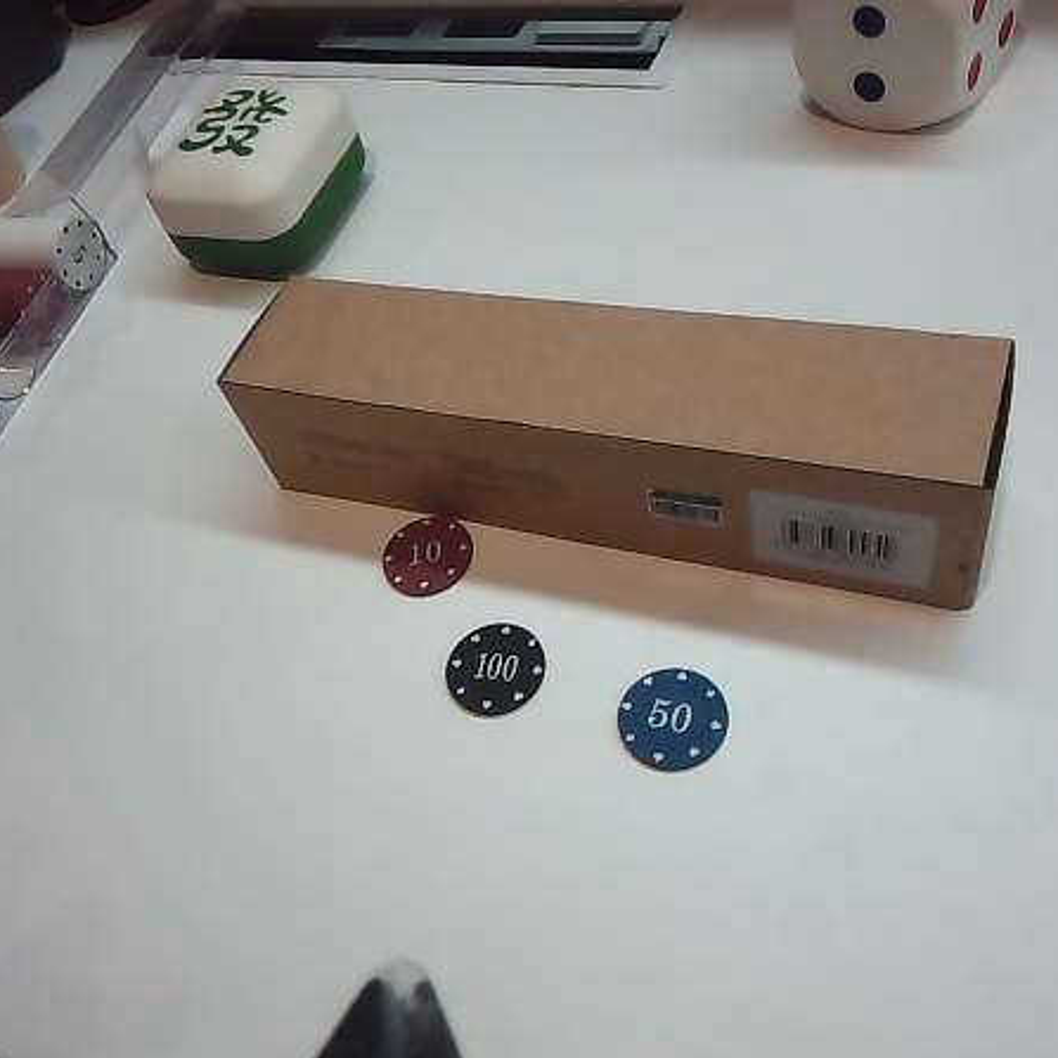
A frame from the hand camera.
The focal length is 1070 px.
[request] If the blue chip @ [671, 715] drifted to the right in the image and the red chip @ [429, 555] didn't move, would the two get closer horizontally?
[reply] no
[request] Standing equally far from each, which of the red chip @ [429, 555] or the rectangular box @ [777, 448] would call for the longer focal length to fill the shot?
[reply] the red chip
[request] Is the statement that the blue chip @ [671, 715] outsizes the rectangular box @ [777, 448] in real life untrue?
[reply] yes
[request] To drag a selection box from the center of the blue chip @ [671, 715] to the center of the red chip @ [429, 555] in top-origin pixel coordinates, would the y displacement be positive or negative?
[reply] negative
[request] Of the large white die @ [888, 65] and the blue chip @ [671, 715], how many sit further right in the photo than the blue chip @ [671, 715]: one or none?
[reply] one
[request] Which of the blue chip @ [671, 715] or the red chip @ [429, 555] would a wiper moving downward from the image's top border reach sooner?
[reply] the red chip
